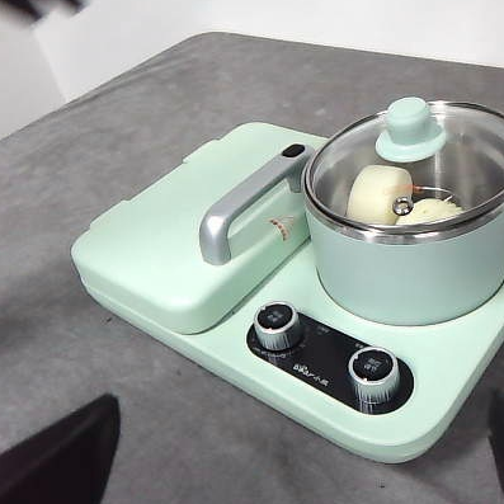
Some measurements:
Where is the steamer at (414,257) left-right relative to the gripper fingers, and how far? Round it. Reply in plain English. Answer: The arm's lateral step to align the jaws with the steamer at (414,257) is 3 inches to the right.
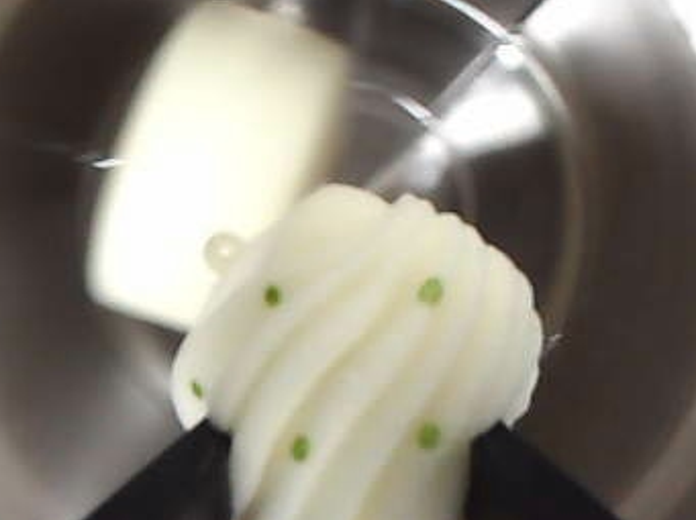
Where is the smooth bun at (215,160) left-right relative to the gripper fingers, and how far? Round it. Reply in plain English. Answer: The arm's lateral step to align the jaws with the smooth bun at (215,160) is 1 inch to the left.
